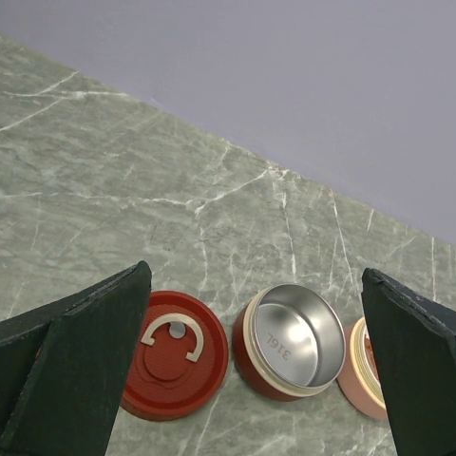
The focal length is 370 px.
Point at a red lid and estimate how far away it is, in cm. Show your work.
Location: (180, 358)
Edge pixels: (164, 420), (197, 300)
Size in pixels = sqrt((197 - 164)^2 + (420 - 300)^2) = 124 px
Physical size ≈ 11.3 cm
Depth = focal length * physical size / size in pixels = 370 * 11.3 / 124 = 33.7 cm
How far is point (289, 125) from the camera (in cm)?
56.1
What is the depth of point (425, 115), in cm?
53.9
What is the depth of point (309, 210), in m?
0.579
